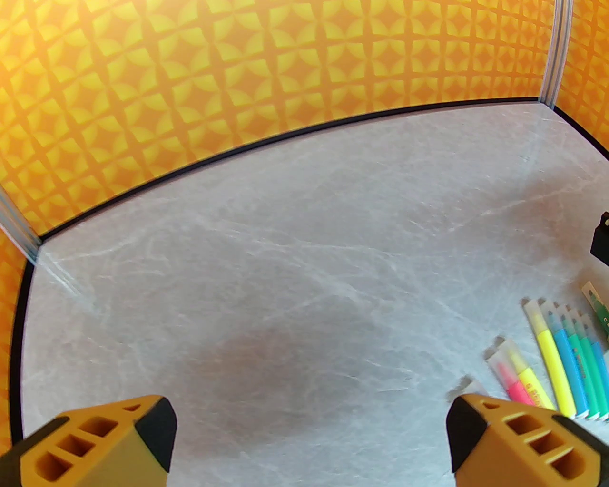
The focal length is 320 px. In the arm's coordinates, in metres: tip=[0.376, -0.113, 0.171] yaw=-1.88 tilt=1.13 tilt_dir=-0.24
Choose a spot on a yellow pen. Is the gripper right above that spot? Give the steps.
Yellow pen: pixel (544, 337)
Where the gripper would land: (316, 439)
Offset right in the picture ≈ 0.224 m
Offset up in the picture ≈ 0.052 m
Picture right, in the arm's axes = (cos(yaw), sin(yaw)) = (cos(-1.88), sin(-1.88)) = (-0.304, -0.953)
Picture up, in the arm's axes = (-sin(yaw), cos(yaw)) = (0.953, -0.304)
Move = offset right · picture right + offset up · picture up = 0.224 · (-0.304, -0.953) + 0.052 · (0.953, -0.304) = (-0.019, -0.229) m
New position = tip + move = (0.376, -0.113) + (-0.019, -0.229) = (0.357, -0.342) m
Distance to move = √((-0.019)² + (-0.229)²) = 0.230 m
Lined up (within 0.02 m)? 0.230 ≥ 0.02, so no
